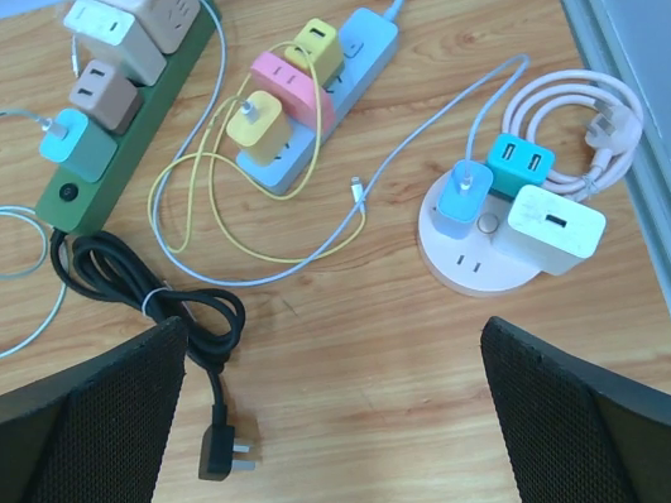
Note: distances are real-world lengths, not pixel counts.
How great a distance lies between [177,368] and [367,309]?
0.253 metres

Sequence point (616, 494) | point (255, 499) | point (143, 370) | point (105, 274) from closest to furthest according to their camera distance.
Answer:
point (616, 494)
point (143, 370)
point (255, 499)
point (105, 274)

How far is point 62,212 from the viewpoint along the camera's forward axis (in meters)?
0.405

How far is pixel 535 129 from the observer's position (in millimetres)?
390

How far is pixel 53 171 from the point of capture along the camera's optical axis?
1.475 ft

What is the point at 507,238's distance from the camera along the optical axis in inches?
12.62

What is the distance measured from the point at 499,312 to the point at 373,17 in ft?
0.862

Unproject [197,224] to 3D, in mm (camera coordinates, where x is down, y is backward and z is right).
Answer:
(-23, -418, -117)

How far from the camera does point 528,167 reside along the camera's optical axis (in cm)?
31.8

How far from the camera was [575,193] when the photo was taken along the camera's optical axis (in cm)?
36.8

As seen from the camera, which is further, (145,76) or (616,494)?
(145,76)

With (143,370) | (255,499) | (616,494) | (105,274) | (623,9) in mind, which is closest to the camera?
(616,494)

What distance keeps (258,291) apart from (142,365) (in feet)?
0.930

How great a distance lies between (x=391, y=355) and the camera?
0.371m

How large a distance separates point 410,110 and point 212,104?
0.576 ft

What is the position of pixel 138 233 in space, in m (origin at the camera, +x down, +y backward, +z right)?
(-0.016, -0.423, -0.170)

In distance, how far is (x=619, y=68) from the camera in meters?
0.429

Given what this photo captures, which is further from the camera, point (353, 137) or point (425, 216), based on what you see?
point (353, 137)

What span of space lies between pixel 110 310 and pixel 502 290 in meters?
0.314

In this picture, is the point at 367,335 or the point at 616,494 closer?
the point at 616,494

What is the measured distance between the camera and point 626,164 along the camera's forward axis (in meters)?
0.374

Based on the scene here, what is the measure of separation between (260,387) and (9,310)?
0.236 metres

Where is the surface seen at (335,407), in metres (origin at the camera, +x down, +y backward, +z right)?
(0.118, -0.367, 0.000)
